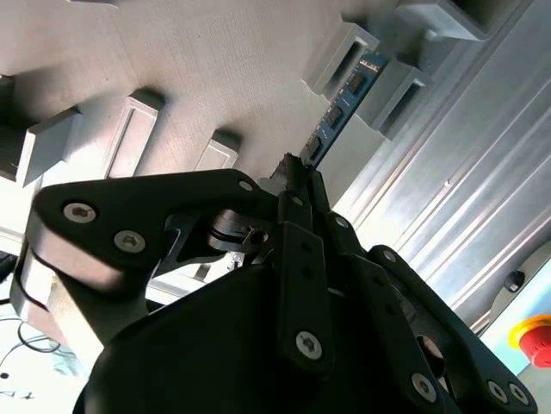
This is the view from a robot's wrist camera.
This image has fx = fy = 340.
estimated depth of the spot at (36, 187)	8.6 in
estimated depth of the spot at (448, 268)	10.4 in
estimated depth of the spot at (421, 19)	6.6 in
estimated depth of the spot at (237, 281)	3.2 in
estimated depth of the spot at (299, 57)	7.0 in
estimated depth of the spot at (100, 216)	3.0 in
